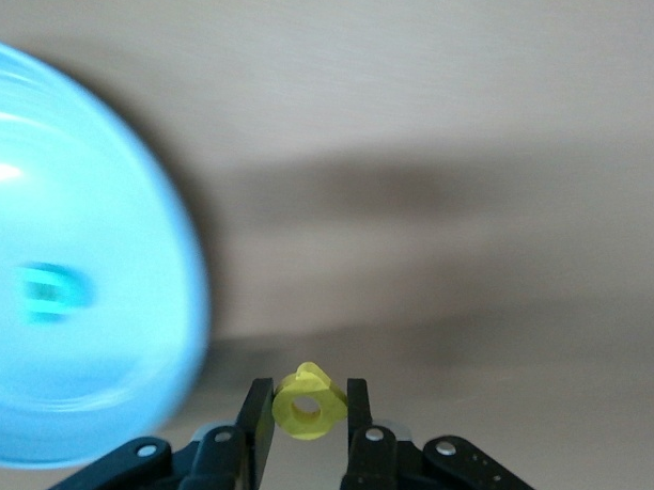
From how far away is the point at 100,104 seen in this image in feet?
0.586

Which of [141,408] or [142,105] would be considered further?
[141,408]

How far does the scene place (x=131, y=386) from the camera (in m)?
0.208

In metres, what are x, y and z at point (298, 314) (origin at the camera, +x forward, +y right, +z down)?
(0.198, -0.013, 0.033)

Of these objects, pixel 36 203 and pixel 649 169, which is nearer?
pixel 649 169

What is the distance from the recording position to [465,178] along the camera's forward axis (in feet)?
0.570

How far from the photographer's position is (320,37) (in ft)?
0.537

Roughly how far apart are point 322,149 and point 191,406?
149 millimetres

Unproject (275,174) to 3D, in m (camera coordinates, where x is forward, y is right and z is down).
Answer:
(0.180, -0.022, -0.031)

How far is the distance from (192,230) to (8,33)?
0.109 metres

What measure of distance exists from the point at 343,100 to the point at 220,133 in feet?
0.177

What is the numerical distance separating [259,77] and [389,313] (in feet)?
0.389

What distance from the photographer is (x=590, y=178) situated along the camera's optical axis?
6.65 inches

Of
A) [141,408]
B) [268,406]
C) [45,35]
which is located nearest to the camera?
[268,406]

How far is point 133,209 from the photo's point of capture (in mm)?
183

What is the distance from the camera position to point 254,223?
0.187m

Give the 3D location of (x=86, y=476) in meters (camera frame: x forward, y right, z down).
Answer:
(0.099, -0.058, 0.055)

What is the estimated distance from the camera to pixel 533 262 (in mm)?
181

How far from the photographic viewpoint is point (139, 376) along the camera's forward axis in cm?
20.7

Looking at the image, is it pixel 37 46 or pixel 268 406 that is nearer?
pixel 268 406

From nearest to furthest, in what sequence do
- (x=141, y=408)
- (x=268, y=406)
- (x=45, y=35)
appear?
(x=268, y=406) → (x=45, y=35) → (x=141, y=408)

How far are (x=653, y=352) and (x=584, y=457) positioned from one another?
0.212 ft

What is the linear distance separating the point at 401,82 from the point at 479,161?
46 mm
